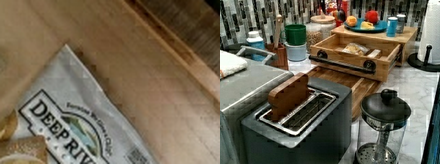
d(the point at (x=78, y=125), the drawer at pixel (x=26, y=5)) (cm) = 12
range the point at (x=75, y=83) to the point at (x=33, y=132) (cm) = 5
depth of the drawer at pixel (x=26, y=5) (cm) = 45
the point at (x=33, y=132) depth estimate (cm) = 41
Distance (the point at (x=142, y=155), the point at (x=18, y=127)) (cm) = 10
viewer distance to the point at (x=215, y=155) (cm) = 42
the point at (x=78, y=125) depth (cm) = 41
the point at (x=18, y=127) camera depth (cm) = 41
